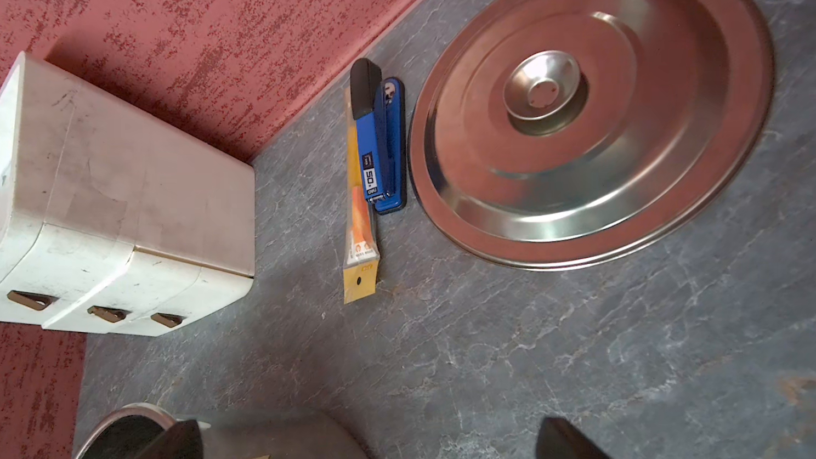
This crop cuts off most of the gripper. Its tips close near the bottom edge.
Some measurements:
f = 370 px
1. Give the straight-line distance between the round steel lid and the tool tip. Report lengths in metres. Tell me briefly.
Around 0.286m, I'd say.
